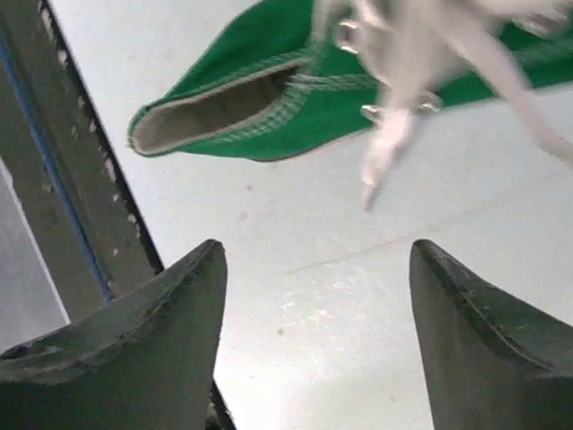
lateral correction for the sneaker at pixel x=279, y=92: Left
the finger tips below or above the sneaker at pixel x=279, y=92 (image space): Below
